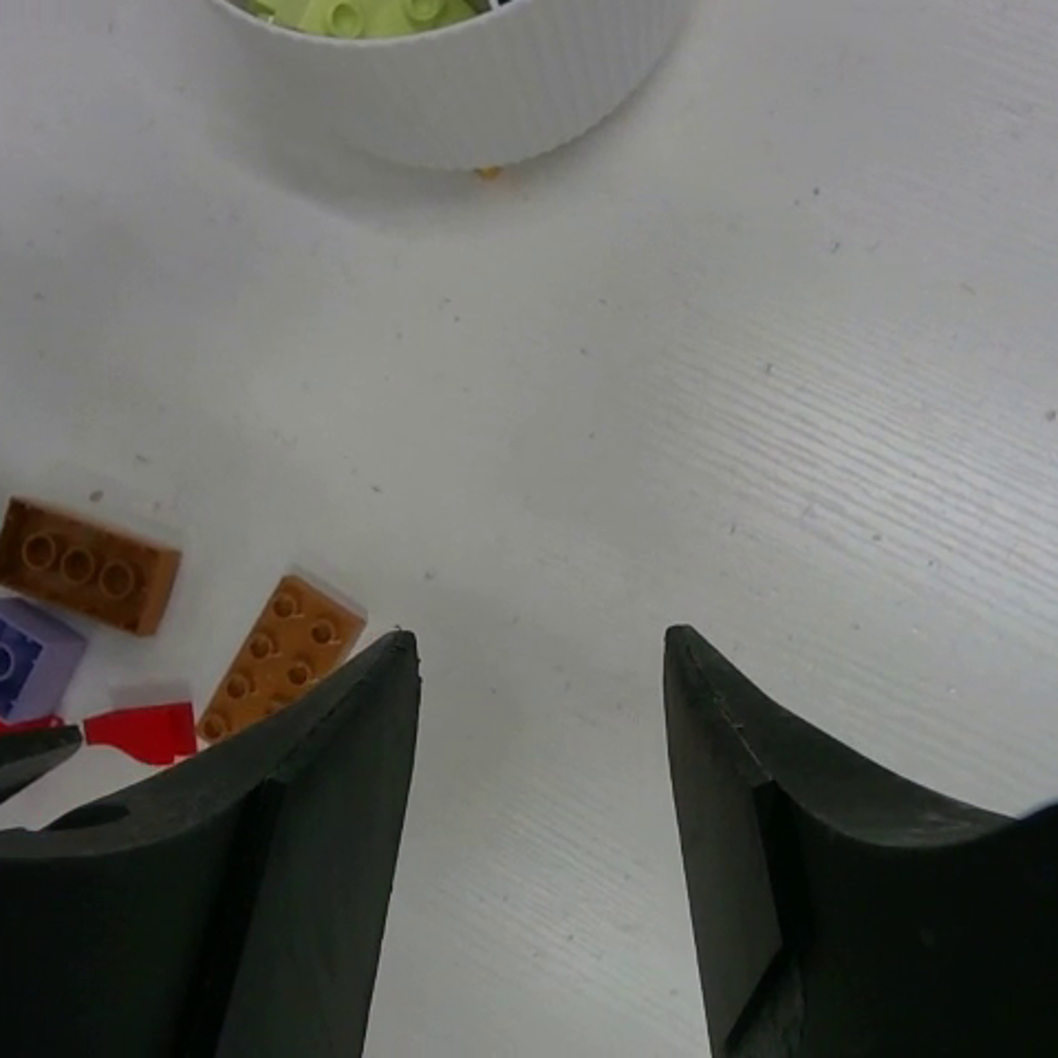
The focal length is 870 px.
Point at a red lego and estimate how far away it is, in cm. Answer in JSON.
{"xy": [153, 732], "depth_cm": 29.3}
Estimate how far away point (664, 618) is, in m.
0.282
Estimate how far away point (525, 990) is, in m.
0.285
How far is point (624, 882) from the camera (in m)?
0.281
